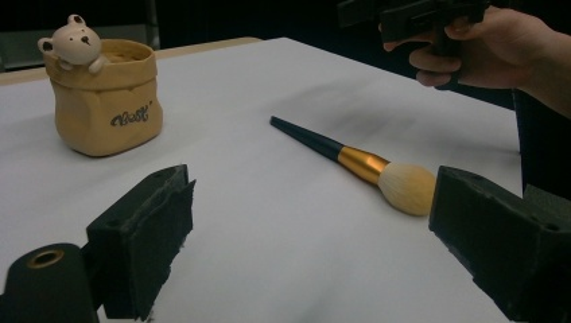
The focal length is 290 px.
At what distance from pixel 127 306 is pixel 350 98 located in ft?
1.366

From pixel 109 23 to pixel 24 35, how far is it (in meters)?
0.408

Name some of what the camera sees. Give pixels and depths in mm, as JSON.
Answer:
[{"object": "brush", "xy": [350, 158], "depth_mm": 271}]

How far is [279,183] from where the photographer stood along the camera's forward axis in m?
0.250

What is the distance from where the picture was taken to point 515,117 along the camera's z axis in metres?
0.490

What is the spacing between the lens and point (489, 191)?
0.078 metres

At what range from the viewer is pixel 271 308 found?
0.161m

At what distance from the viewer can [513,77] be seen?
29.5 cm

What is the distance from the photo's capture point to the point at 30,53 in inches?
55.01

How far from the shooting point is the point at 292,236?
20.6 centimetres

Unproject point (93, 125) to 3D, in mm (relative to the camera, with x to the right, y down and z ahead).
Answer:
(-148, -27, 225)

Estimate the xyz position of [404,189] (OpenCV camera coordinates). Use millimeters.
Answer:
(97, 23, 233)

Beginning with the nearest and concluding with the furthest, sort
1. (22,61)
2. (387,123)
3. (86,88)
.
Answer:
1. (86,88)
2. (387,123)
3. (22,61)

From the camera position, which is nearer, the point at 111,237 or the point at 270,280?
the point at 111,237

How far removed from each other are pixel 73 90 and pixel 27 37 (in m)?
1.645

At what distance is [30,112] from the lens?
0.281 meters

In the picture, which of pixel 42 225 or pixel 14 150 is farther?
pixel 14 150

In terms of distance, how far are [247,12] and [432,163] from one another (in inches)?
51.91
